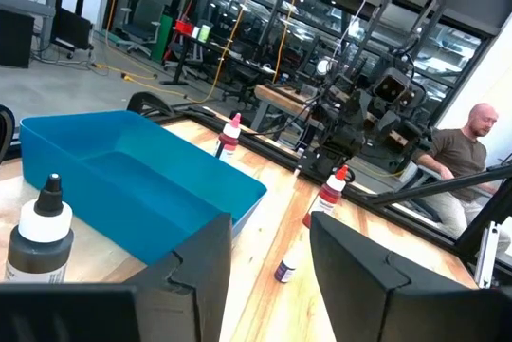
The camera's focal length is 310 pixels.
Seen from the wrist camera, the small bottle at (42, 233) is offset from the fingertips by 0.130 metres left.
In the gripper's frame, the small bottle at (42, 233) sits relative to its pointing line, up or down, at 0.038 metres down.
